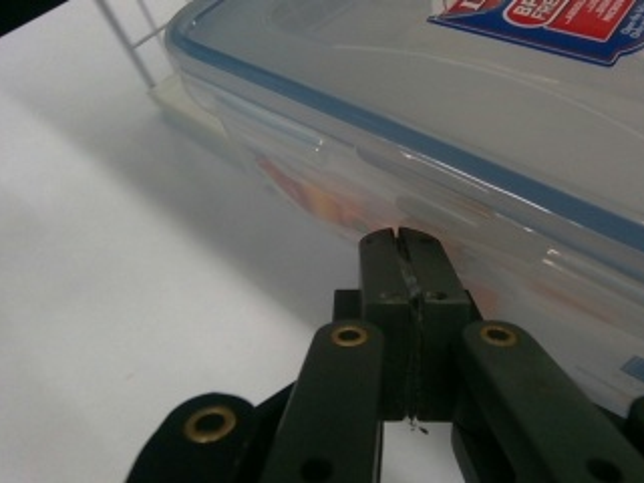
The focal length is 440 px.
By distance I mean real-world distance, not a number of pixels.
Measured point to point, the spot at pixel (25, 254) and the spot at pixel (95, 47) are 16 centimeters apart.
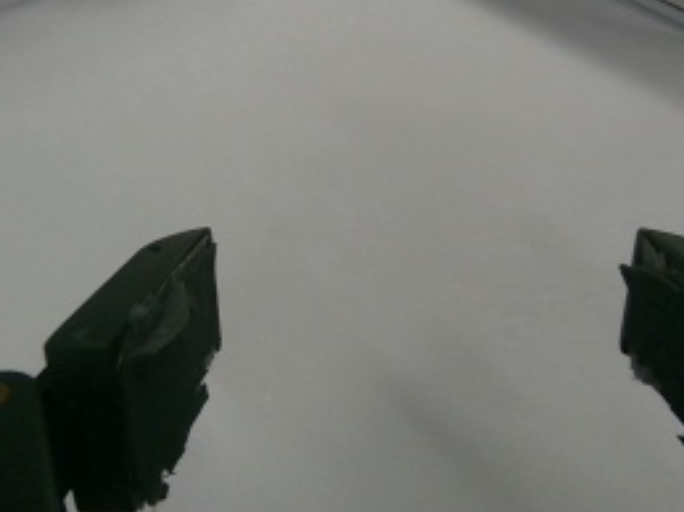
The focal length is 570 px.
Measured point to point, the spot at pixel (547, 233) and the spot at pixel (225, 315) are 10 centimeters apart.
